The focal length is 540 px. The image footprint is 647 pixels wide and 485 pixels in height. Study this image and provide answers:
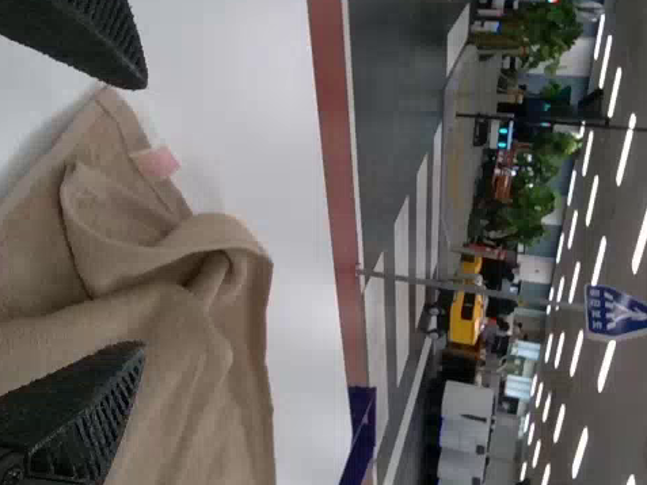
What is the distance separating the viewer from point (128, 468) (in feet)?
1.10

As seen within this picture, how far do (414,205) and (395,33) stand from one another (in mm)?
2076

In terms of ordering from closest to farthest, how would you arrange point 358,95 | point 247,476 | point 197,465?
point 197,465 < point 247,476 < point 358,95

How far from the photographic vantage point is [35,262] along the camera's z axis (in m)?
0.28

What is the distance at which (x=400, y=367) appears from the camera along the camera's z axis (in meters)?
6.17

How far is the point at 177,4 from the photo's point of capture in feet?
1.16

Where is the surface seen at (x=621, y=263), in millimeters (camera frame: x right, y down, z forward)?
(4412, 316, 7623)

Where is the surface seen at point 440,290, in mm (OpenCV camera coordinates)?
(1708, 700, 7749)

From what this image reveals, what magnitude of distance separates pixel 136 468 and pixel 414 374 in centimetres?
710.2

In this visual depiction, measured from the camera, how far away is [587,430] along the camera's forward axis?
838.8 centimetres

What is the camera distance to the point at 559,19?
8245 millimetres

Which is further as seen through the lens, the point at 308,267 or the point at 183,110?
the point at 308,267

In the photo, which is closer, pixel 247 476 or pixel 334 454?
pixel 247 476

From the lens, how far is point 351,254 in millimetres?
3729

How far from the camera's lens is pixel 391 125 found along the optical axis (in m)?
4.30

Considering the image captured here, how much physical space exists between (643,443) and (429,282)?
3.79 metres

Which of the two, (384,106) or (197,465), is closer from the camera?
(197,465)

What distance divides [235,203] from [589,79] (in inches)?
491.12

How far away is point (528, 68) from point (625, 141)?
6.303ft

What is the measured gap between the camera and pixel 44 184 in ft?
0.91

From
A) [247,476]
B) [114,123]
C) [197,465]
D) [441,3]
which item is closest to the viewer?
[114,123]

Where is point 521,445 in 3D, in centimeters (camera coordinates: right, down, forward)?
(351.5, 359.7, 940.4)

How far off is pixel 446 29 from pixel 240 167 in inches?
253.00
